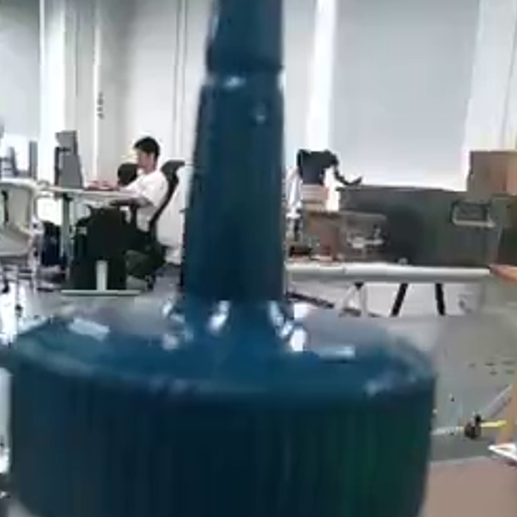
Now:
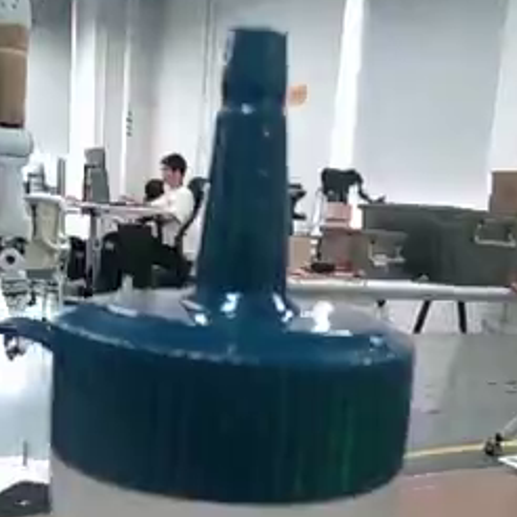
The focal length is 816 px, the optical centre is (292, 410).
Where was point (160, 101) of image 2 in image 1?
[132, 83]
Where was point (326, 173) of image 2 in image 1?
[302, 155]
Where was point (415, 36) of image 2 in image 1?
[389, 15]
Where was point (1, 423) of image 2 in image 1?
out of view
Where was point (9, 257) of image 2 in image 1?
out of view
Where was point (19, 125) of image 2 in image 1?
out of view
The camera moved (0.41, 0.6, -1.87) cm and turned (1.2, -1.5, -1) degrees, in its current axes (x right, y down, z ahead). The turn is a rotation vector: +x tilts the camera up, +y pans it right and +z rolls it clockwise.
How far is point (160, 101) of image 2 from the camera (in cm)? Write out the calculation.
Match in image 1: (132, 83)
Lens distortion: small
Without the rotation = (132, 83) rotated by (-1.2, 1.5, 1) degrees = (161, 102)
Disparity in x = 161 − 160 = 1 px, too small to triangulate
Depth by eye ≈ 655.3 cm
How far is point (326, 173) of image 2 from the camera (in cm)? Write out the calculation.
Match in image 1: (302, 155)
Lens distortion: small
Without the rotation = (302, 155) rotated by (-1.2, 1.5, 1) degrees = (328, 174)
Disparity in x = 328 − 326 = 2 px, too small to triangulate
Depth by eye ≈ 472.3 cm
